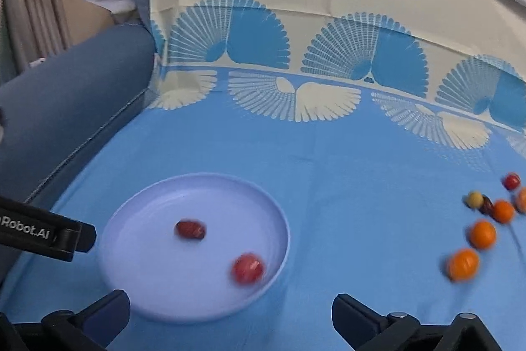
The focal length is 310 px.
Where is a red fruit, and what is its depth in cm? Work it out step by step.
Location: (249, 268)
Edges: (236, 281), (259, 257)
Size in pixels = √((259 - 236)² + (281 - 257)²) = 33 px
Real size ≈ 3.2 cm
Distance = focal length · real size / size in pixels = 310 · 3.2 / 33 = 30.1 cm
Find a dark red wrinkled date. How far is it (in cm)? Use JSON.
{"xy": [186, 228], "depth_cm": 34.0}
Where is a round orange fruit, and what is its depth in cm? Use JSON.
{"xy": [483, 232], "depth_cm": 29.6}
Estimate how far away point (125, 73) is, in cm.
53.2
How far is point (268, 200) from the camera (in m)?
0.359
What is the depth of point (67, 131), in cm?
41.7
